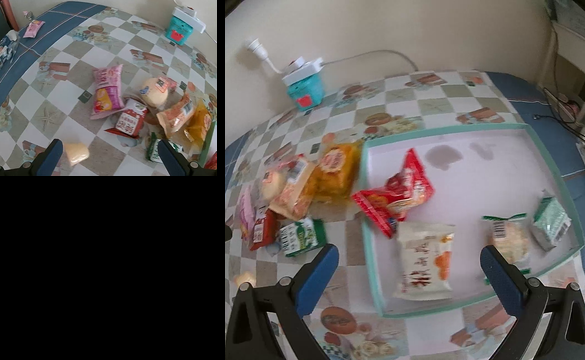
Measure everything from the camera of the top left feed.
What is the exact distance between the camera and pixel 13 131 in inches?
7.21

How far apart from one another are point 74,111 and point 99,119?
0.164 feet

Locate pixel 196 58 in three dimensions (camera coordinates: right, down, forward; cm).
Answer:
(30.5, -11.9, 32.4)

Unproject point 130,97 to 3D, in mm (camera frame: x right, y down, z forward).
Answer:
(40, 17, 215)

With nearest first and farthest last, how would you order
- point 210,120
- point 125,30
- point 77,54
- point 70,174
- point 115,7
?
point 70,174
point 210,120
point 77,54
point 125,30
point 115,7

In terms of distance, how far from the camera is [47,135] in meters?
0.189

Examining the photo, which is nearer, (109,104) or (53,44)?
(109,104)

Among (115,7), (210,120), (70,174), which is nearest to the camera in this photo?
(70,174)

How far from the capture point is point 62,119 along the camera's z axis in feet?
0.676

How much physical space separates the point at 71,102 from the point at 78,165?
0.395 feet

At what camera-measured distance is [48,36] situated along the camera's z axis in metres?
0.325

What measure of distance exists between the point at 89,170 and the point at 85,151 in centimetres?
4.2

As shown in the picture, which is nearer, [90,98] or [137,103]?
[137,103]

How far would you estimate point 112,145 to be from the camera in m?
0.189

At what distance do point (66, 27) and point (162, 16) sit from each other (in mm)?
347

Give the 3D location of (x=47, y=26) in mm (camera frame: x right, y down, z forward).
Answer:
(-229, -245, 359)

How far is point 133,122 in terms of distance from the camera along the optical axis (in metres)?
0.186

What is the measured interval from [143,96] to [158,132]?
0.081 metres

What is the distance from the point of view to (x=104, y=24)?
358 millimetres

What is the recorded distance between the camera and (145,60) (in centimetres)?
28.8

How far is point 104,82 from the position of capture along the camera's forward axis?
20.6cm

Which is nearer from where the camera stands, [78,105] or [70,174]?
[70,174]

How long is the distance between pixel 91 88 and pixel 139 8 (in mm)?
388
